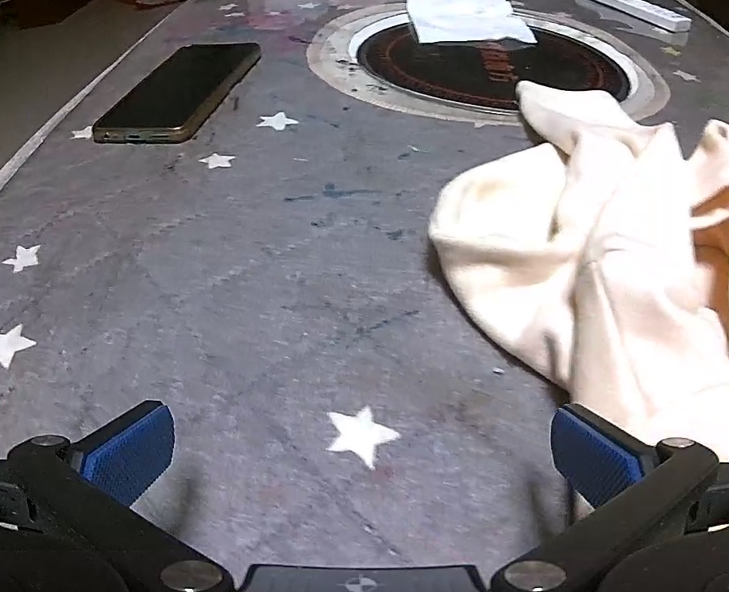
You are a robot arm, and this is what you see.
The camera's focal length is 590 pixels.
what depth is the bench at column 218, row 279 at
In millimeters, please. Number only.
250

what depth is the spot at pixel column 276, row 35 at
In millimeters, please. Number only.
495

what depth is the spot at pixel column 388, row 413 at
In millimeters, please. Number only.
198

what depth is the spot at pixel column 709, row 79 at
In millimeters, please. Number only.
446

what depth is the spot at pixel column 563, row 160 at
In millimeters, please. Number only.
303

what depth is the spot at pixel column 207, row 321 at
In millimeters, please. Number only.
230

